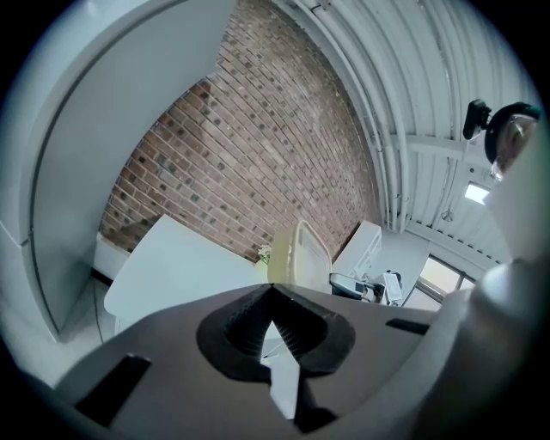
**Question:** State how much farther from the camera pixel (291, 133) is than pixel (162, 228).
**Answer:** 0.303 meters

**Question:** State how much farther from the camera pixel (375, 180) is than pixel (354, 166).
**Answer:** 0.348 meters

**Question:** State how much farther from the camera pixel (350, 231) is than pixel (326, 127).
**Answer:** 0.697 meters

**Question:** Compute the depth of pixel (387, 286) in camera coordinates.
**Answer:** 0.209 meters

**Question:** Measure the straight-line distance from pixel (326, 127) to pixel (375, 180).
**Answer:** 1.235 meters

